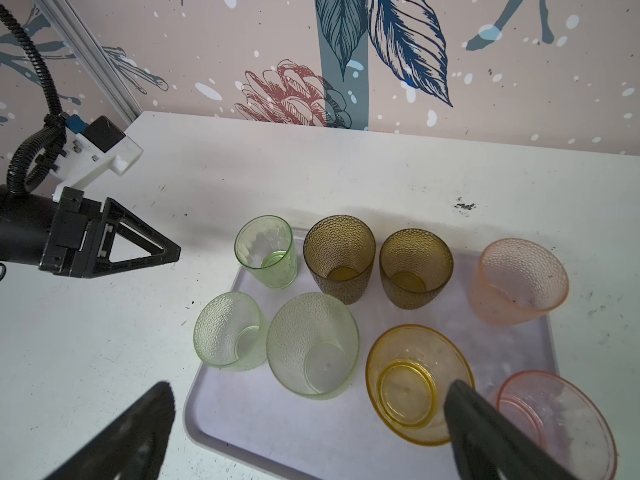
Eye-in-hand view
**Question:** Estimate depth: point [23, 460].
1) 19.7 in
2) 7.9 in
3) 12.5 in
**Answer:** 3

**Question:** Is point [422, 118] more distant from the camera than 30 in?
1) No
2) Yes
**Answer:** 1

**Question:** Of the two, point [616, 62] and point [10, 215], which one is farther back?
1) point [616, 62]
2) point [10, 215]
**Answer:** 1

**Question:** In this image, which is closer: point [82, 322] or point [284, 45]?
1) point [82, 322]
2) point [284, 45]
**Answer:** 1

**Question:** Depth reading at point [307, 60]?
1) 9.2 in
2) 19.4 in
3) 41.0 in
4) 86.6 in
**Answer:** 2

